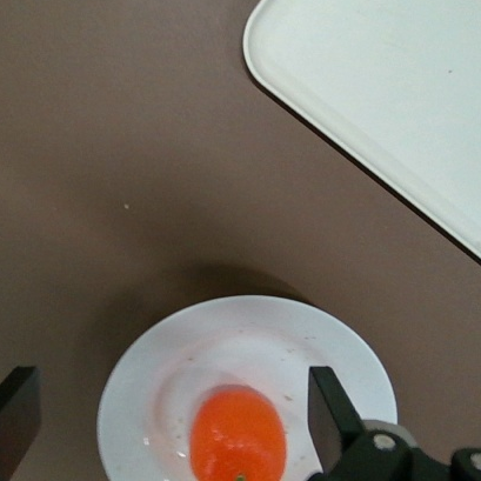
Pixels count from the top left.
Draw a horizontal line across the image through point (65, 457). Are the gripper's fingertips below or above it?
Above.
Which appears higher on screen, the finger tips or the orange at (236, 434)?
The finger tips.
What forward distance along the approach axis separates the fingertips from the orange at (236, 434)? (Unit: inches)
6.4 in.
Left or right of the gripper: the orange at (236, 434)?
Right.
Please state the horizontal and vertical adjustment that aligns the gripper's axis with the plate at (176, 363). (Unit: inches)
Left: 0.4 in and down: 3.2 in.
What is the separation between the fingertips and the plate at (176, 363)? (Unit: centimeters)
20.3 cm.
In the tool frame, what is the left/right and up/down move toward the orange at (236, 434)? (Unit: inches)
Right: 1.4 in and down: 4.9 in.
